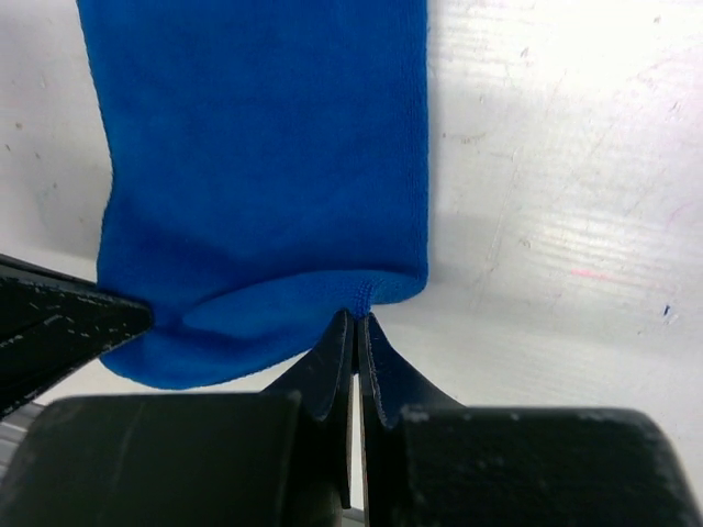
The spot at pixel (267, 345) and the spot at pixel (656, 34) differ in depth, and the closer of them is the spot at pixel (656, 34).
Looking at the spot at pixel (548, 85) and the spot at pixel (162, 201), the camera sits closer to the spot at pixel (548, 85).
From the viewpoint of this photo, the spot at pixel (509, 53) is 15.0 cm away.
